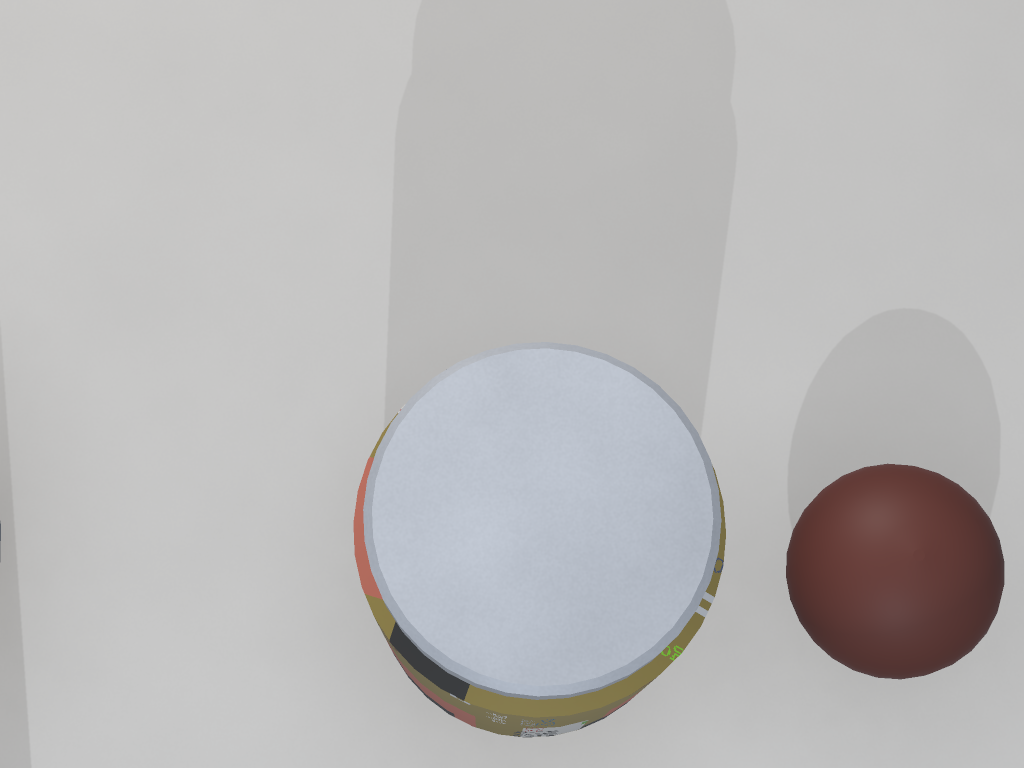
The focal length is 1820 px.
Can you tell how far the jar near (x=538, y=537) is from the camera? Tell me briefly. Roughly 15.4 inches from the viewpoint.
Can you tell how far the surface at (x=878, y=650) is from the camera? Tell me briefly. Roughly 18.2 inches from the viewpoint.
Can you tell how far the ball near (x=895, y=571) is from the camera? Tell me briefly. Roughly 17.9 inches from the viewpoint.
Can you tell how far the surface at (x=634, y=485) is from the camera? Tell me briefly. Roughly 15.5 inches from the viewpoint.
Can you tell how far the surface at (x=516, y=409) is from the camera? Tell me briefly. Roughly 15.7 inches from the viewpoint.
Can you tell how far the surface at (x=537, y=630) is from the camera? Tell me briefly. Roughly 15.2 inches from the viewpoint.
